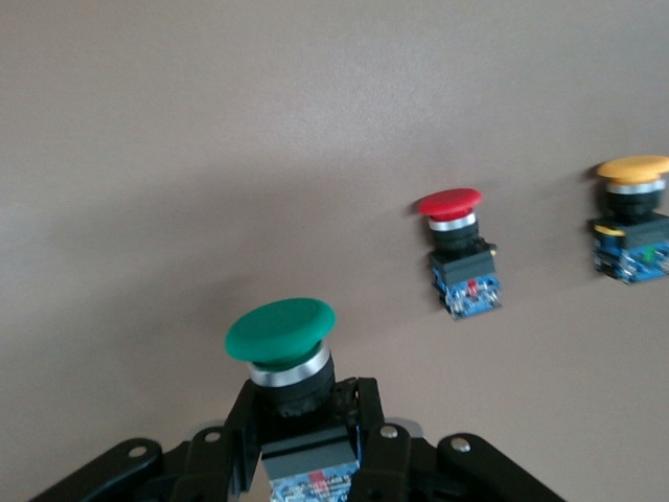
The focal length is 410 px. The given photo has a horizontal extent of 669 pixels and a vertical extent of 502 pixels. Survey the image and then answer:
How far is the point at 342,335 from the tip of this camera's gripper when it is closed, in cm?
11.4

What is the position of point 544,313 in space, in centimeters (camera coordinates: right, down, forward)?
(14.7, 4.3, 28.6)

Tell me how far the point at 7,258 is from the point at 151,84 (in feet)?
0.46

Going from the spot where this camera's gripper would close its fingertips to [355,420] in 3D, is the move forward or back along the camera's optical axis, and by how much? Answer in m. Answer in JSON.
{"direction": "back", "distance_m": 0.028}

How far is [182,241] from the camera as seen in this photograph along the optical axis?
253 millimetres

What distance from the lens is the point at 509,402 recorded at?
0.992ft

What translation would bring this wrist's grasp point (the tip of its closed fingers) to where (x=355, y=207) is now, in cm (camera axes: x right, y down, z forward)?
(2.3, -8.8, 9.3)

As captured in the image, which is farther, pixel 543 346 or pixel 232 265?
pixel 543 346

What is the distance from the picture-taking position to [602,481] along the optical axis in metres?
0.33

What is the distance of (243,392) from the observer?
14.7cm

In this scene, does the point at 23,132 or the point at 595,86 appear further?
the point at 595,86

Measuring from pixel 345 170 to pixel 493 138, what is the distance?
9.6 centimetres

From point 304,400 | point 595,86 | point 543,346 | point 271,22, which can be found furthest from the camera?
point 543,346

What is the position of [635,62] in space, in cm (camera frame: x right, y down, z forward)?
(18.5, -11.8, 24.9)

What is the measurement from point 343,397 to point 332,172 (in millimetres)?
146

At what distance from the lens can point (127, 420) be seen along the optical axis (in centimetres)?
27.9

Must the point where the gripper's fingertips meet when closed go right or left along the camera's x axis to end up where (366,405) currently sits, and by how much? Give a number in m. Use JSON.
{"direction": "right", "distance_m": 0.021}

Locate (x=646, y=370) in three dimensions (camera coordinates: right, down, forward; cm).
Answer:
(23.7, 9.0, 30.6)

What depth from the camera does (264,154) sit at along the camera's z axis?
244 mm

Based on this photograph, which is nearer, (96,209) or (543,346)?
(96,209)

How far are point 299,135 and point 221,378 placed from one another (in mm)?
170

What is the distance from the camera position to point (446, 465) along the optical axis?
4.09 inches

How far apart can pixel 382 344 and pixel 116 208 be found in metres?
0.19

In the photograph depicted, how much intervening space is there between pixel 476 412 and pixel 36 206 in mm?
327

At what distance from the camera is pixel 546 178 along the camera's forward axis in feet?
0.86

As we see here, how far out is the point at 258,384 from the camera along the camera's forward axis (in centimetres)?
13.7

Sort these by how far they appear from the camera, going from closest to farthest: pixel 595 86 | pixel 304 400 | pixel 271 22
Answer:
1. pixel 304 400
2. pixel 271 22
3. pixel 595 86
